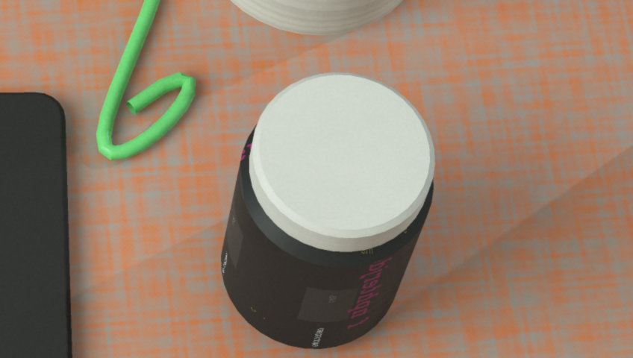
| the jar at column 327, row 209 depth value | 72.5 centimeters |
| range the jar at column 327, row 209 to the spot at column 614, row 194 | 16.7 centimeters |
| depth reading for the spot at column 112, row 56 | 85.2 centimeters |
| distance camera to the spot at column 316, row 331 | 79.0 centimeters |
